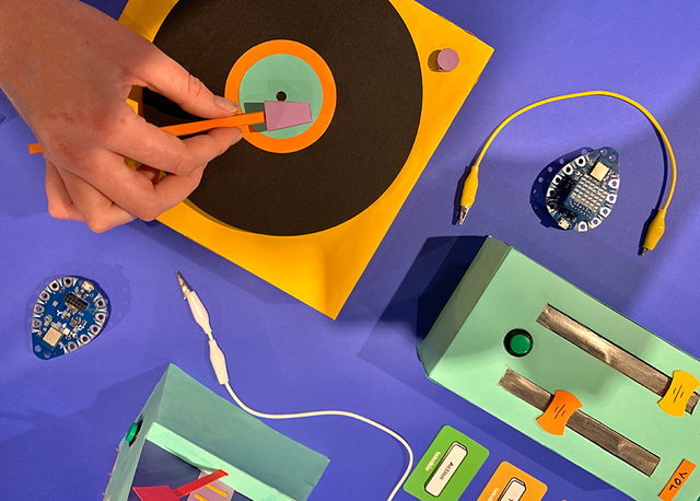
* **distance between the teal circle record label located at column 278, row 82 and the blue circuit board located at column 67, row 316:** 188 mm
* **the pink paper piece located at column 286, row 114 camera range:** 297 mm
* **the teal circle record label located at column 278, row 82 observed depth:** 300 mm
* **the blue circuit board located at column 67, row 316 depth (from camera):** 321 mm
* **the orange ring around record label located at column 324, row 85 depth (from camera):** 301 mm
* **distance the pink paper piece located at column 286, row 114 to the orange ring around record label located at column 324, row 85:** 28 mm
